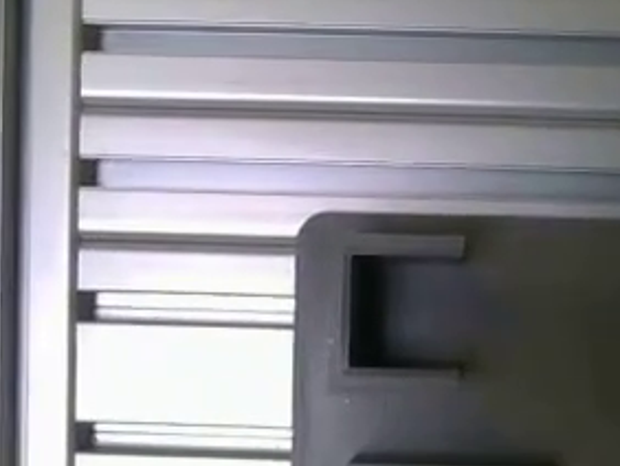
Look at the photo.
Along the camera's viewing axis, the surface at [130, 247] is 27 centimetres out.
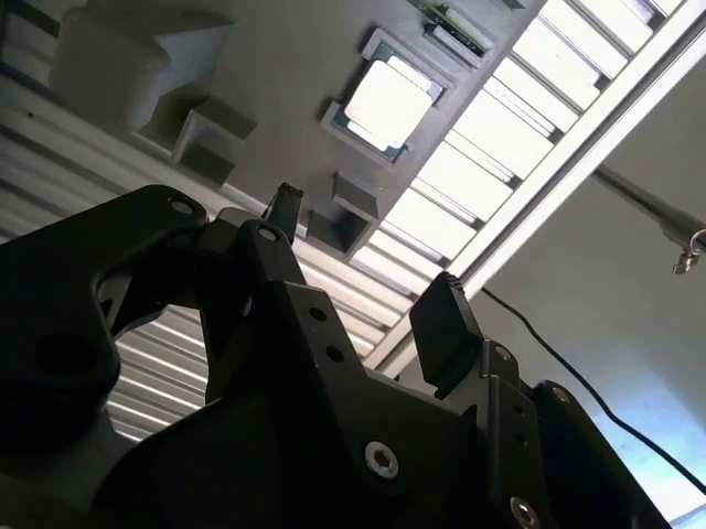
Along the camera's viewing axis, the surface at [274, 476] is 6 centimetres out.
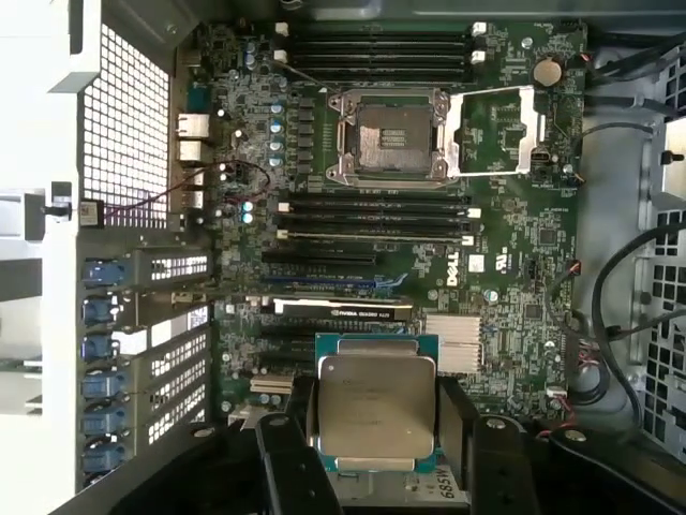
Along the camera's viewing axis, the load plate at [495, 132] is 33 centimetres out.
